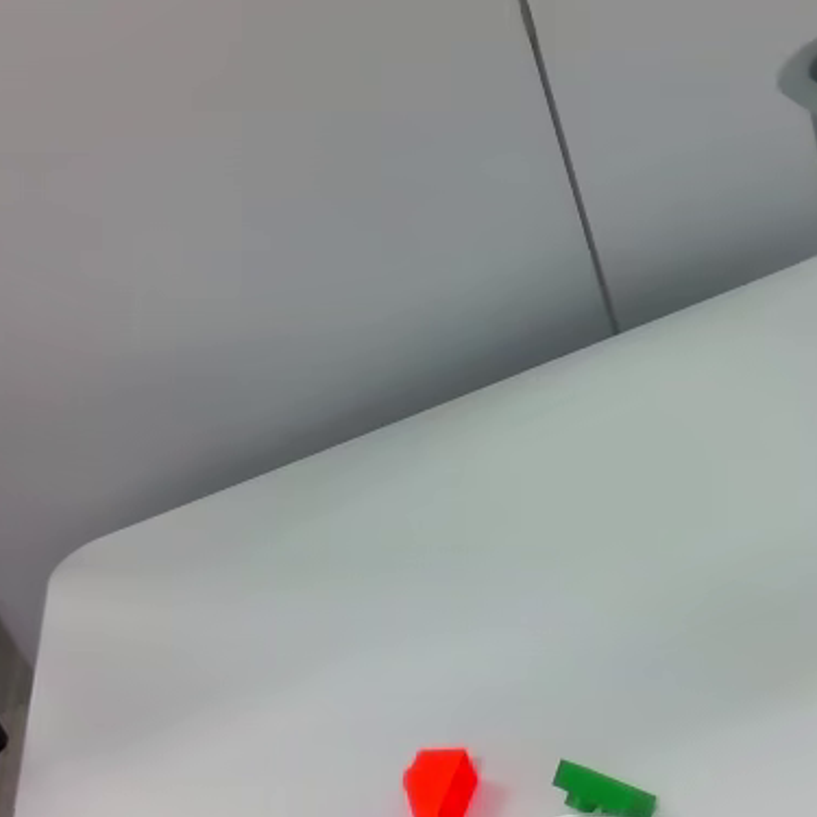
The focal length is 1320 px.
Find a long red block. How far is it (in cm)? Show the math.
Location: (441, 778)
Endpoints: (408, 797), (471, 797)
Apparent size = 471 - 408 = 63 px
Actual size ~ 2.3 cm
Distance from the camera = focal length * actual size / apparent size = 1320 * 2.3 / 63 = 48.2 cm
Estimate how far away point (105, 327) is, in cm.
70.4
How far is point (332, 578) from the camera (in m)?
0.62
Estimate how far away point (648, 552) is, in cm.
56.3
